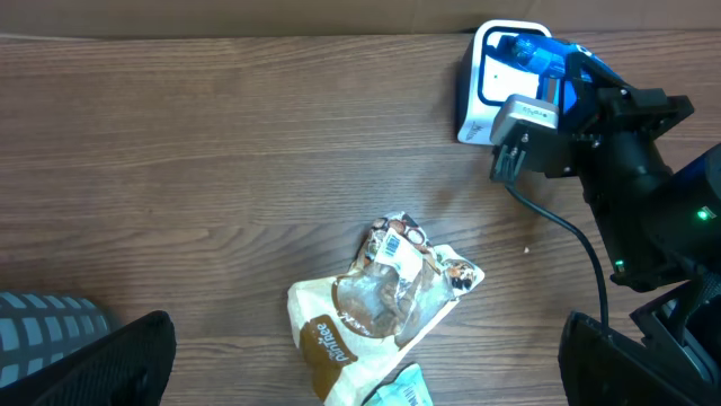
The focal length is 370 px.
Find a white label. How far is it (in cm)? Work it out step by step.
Pixel: (397, 255)
Edges: (382, 243), (420, 268)
Size in the image = √((420 - 382)² + (268 - 243)²) = 45 px
Actual size ≈ 5.0 cm
Distance from the camera = focal length · actual size / size in the image = 370 · 5.0 / 45 = 41.1 cm
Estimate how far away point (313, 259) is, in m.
0.427
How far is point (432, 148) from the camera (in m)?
0.461
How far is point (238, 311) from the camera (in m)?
0.413
